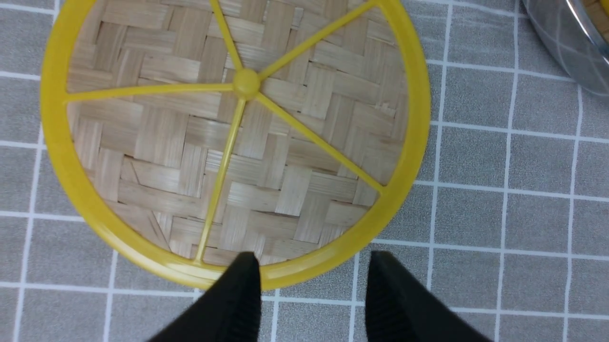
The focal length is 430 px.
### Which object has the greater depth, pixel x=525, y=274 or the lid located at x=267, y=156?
Pixel x=525, y=274.

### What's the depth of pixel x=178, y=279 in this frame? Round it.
23 centimetres.

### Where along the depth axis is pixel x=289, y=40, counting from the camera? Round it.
23 centimetres.

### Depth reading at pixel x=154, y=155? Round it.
22 centimetres.

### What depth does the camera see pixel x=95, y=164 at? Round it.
23 centimetres.

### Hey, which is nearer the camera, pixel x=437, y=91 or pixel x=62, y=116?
Pixel x=62, y=116.

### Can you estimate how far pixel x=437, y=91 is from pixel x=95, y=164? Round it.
21 centimetres.

